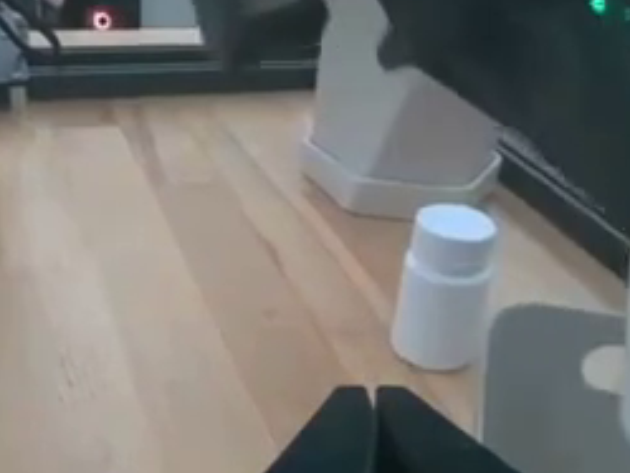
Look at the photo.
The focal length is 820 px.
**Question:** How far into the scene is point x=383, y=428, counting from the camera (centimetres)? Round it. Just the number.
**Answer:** 9

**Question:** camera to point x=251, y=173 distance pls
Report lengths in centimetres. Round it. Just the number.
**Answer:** 56

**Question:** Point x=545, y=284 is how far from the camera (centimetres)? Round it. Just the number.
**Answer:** 47

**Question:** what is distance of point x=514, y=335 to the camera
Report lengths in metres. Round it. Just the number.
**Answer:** 0.29

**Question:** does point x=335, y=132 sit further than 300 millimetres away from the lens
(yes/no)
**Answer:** yes

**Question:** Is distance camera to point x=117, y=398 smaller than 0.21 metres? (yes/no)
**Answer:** no

